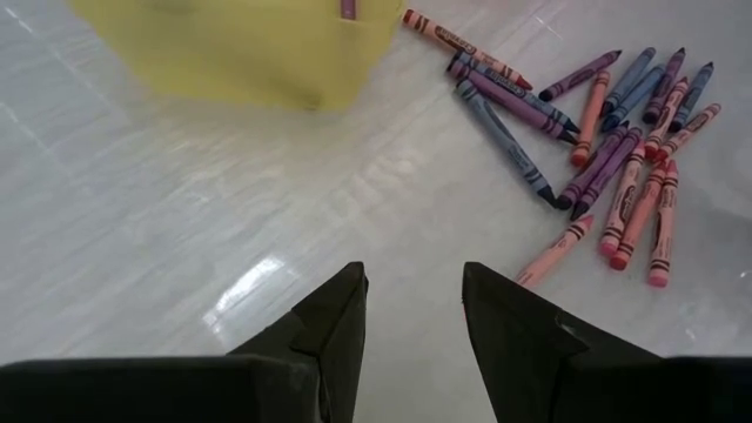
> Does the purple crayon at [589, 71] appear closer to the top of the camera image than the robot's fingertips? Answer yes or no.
Yes.
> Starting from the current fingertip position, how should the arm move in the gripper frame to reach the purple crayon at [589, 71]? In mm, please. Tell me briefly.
Head 136 millimeters right, 60 millimeters up and 187 millimeters forward.
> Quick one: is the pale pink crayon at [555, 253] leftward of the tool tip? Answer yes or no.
No.
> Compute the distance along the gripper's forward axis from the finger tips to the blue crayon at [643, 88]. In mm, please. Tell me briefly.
Looks like 187 millimeters.
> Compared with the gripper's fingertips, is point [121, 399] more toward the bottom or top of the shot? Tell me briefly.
Point [121, 399] is closer to the bottom edge than the gripper's fingertips.
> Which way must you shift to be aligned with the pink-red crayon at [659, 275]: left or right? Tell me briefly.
My answer: right.
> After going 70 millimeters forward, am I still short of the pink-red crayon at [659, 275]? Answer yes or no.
Yes.
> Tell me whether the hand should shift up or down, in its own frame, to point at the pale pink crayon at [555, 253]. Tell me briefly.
Move down.
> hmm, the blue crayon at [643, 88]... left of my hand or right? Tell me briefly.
I'd say right.
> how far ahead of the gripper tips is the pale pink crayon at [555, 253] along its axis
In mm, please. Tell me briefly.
90 millimeters.
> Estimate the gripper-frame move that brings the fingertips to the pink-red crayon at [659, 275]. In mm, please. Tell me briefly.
Shift 150 millimeters right, 51 millimeters down and 95 millimeters forward.
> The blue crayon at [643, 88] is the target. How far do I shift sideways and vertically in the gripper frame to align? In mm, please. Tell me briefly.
Move 178 millimeters right and 48 millimeters up.
